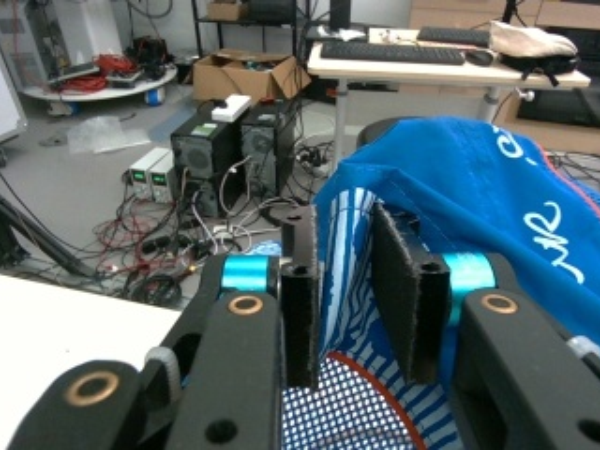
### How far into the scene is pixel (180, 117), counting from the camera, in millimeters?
It's about 2433 mm away.

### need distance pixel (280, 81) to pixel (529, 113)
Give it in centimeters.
They're about 135.2 cm apart.

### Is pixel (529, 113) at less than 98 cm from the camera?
nope

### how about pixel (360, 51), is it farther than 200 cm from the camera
nope

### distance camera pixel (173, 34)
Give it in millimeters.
Estimated at 2871 mm.

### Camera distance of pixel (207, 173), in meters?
It's about 1.500 m away.

